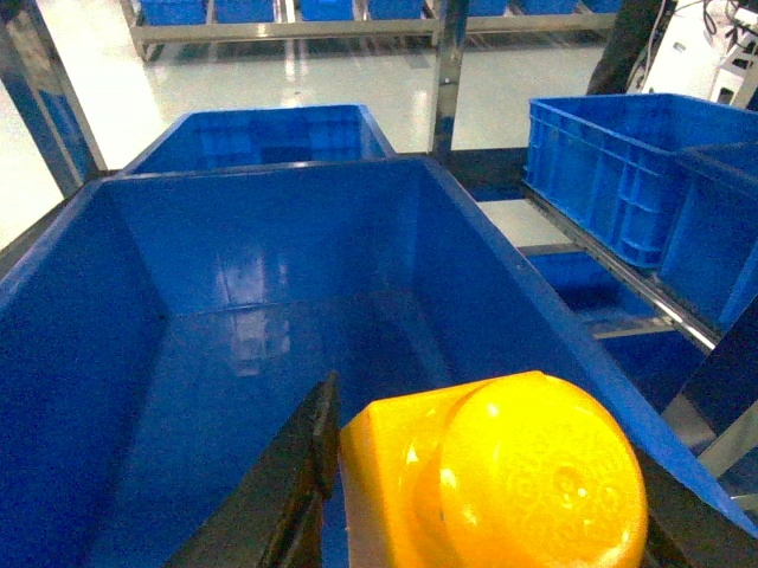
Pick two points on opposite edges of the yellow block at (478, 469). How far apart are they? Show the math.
Real span: about 5.1 cm
Opposite edges: (342, 469), (640, 469)
Span in the image = 640 - 342 = 298 px
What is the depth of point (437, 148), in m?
0.95
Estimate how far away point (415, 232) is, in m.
0.57
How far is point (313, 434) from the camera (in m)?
0.08
